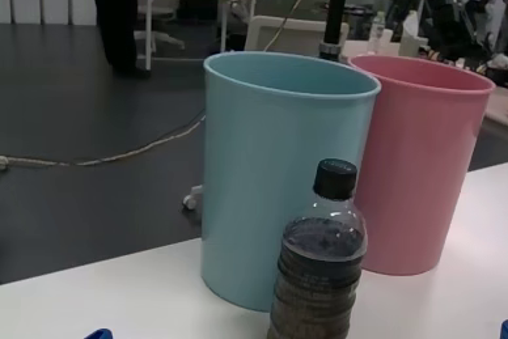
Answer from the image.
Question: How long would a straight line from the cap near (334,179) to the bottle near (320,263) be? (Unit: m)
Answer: About 0.064 meters.

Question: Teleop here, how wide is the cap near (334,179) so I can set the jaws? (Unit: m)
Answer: Somewhere near 0.029 meters.

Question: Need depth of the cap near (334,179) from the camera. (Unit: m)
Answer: 0.376 meters from the camera.

